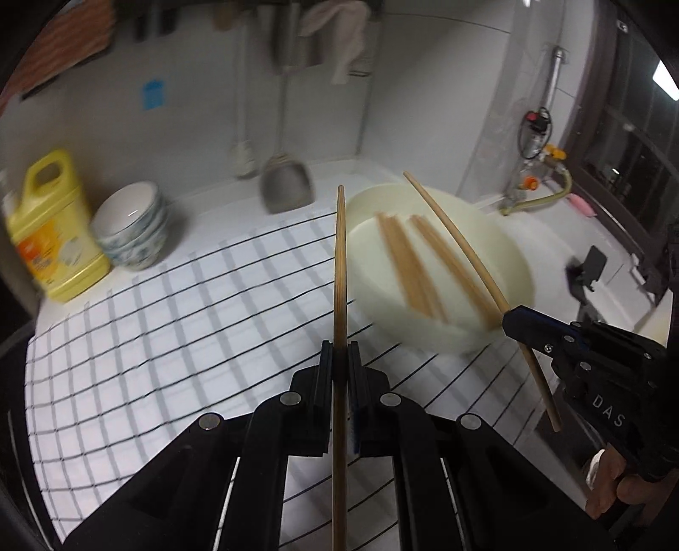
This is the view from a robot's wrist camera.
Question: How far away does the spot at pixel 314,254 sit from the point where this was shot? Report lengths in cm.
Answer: ~38.0 centimeters

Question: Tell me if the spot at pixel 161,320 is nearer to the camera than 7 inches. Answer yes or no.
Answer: No

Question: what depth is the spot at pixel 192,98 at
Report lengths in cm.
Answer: ~27.2 centimeters

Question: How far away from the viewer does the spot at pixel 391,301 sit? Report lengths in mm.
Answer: ~240 millimeters

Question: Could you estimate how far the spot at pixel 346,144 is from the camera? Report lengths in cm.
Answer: ~53.4 centimeters

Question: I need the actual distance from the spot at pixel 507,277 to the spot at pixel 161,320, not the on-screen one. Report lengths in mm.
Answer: ~507 millimeters

